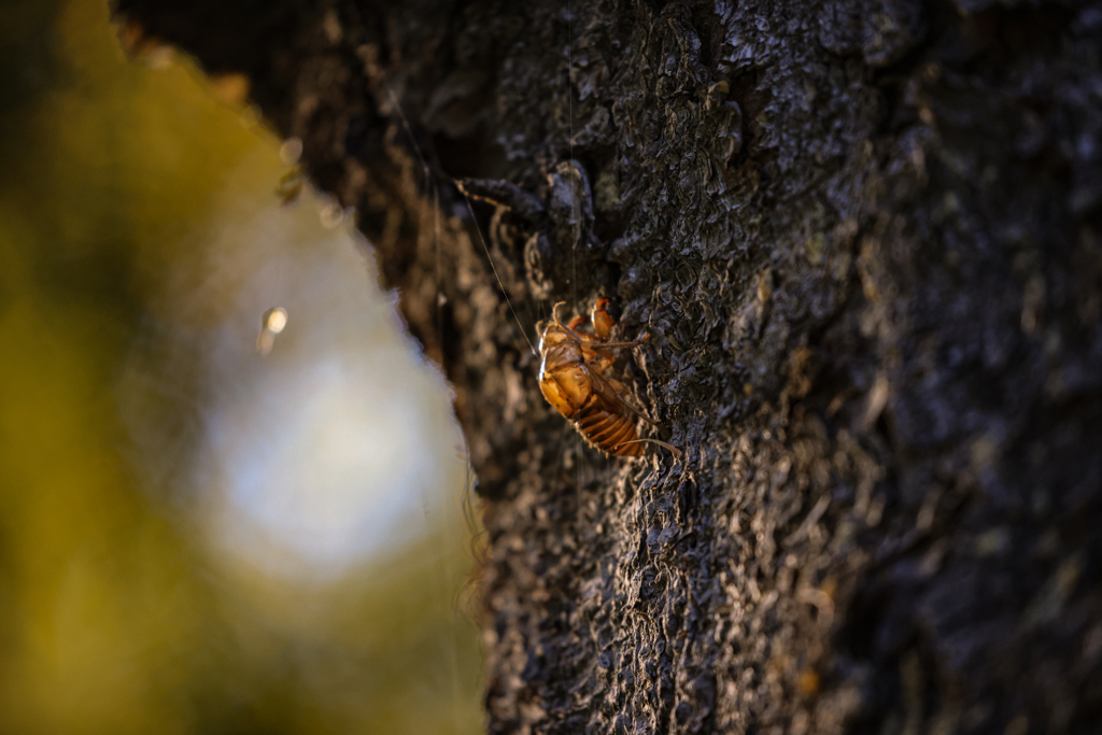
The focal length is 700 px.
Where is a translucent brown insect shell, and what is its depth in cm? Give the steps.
Location: (588, 381)
Opposite edges: (557, 305), (618, 456)
Apparent size = √((618 - 557)² + (456 - 305)²) = 163 px
Real size ≈ 2.7 cm
Depth = focal length × real size / apparent size = 700 × 2.7 / 163 = 11.6 cm
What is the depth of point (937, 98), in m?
0.072
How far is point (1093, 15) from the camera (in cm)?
6.6
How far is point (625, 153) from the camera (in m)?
0.109
